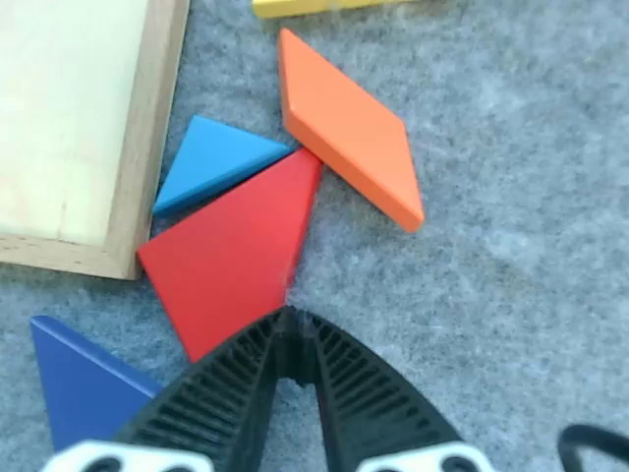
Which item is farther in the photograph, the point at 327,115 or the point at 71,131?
the point at 71,131

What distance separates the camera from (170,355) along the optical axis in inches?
5.31

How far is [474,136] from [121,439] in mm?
117

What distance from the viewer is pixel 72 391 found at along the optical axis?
0.421 feet

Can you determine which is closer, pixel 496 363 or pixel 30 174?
pixel 496 363

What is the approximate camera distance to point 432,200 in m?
0.132

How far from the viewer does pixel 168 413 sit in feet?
0.289

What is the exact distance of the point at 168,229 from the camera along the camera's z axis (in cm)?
13.1

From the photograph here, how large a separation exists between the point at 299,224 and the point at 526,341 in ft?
0.235

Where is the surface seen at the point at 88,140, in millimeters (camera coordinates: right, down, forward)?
(-77, -32, 146)

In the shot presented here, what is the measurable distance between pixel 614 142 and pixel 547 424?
0.082 m

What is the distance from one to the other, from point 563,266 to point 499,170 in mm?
33

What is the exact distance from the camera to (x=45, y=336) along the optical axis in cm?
13.2

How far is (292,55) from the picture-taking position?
13.1cm

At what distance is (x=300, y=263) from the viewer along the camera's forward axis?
134 millimetres

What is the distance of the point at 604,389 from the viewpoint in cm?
12.1

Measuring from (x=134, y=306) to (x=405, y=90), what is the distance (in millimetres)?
107

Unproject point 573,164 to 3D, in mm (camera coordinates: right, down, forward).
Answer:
(72, -21, 129)

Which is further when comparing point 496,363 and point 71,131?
point 71,131

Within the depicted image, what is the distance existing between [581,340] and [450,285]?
3.8 cm

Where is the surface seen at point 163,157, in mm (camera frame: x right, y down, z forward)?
(-53, -26, 145)
